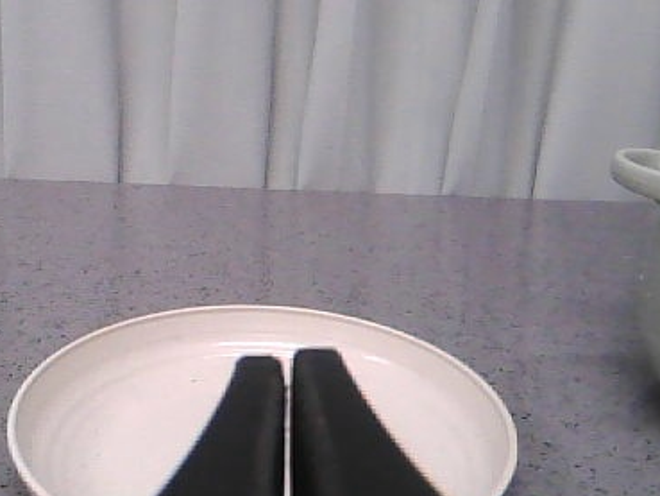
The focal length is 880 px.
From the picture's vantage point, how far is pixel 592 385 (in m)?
0.463

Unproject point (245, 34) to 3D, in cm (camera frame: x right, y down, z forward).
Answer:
(-7.1, -18.1, 74.0)

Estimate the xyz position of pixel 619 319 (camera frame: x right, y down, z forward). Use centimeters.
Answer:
(17.4, 4.2, 54.8)

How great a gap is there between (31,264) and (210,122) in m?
0.242

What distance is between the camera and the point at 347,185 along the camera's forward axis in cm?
79.1

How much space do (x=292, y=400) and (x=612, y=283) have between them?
1.771ft

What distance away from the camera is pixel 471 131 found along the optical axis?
0.779 metres

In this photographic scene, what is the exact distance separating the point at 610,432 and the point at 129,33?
518 millimetres

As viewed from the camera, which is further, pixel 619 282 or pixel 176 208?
pixel 176 208

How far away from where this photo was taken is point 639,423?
1.406ft

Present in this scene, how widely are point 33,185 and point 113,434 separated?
0.427 meters

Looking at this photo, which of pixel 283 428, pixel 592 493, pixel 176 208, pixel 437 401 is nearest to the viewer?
pixel 283 428

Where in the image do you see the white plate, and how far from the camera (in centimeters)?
(110, 416), 37.7 centimeters

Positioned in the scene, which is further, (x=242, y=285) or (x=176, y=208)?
(x=176, y=208)

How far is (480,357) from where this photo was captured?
48.4 cm

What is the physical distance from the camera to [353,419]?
3.82 inches

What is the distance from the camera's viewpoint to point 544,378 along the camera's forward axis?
0.466m

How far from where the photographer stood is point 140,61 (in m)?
0.751
